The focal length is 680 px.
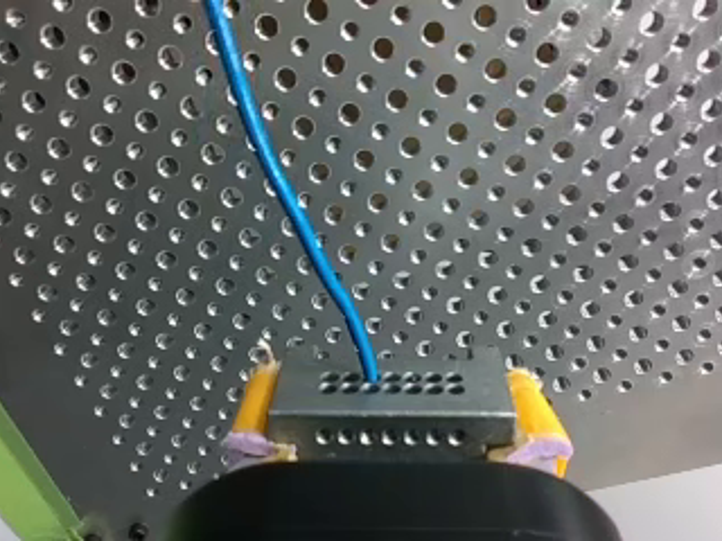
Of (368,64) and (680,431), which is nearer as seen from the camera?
(368,64)

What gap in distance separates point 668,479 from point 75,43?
0.36 metres

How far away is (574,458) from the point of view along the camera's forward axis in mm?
362

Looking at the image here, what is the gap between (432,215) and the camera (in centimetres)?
29.8

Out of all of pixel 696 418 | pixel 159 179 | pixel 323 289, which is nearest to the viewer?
pixel 159 179

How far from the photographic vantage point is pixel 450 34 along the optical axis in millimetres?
263

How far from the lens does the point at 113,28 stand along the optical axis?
0.27 m

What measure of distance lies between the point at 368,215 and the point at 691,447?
217 millimetres

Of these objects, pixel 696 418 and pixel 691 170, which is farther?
pixel 696 418

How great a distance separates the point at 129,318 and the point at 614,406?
24.6 centimetres

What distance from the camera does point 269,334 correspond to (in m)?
0.33

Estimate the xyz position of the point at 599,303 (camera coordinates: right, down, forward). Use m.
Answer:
(0.112, 0.015, 0.316)

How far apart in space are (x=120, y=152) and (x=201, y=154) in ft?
0.11

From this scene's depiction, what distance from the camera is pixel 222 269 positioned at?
314 mm

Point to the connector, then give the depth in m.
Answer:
(389, 424), 0.110 m

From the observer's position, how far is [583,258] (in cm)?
30.5

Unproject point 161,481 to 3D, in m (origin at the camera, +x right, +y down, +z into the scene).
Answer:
(-0.110, 0.117, 0.378)

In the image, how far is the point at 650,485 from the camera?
1.214 ft
